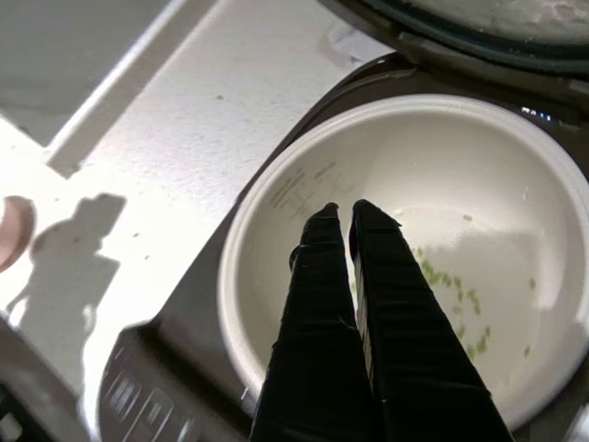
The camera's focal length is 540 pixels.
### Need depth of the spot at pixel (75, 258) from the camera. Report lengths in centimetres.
67.2 centimetres

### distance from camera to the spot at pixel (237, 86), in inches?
27.7 inches

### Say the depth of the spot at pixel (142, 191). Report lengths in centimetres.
69.1 centimetres

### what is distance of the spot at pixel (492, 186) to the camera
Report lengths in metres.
0.384 metres

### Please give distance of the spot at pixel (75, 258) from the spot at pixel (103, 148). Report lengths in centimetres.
16.7 centimetres

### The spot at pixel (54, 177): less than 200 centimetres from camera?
yes

